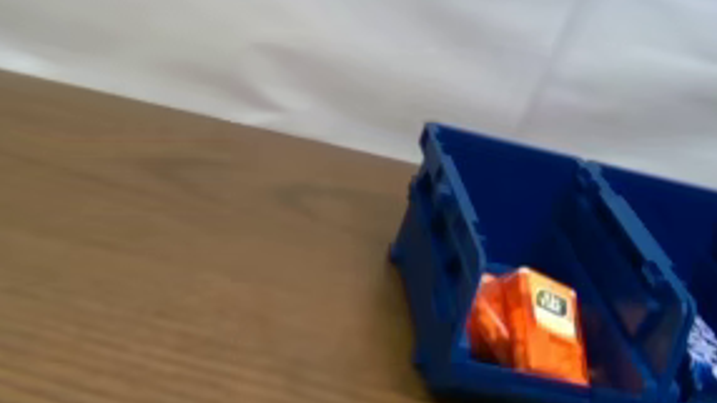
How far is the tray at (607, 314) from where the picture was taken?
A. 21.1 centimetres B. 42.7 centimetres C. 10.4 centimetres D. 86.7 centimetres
B
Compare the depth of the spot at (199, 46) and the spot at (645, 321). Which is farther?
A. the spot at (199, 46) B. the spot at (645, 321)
A
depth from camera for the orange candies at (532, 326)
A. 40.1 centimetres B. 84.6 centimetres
A
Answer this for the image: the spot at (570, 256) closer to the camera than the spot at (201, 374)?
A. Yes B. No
B
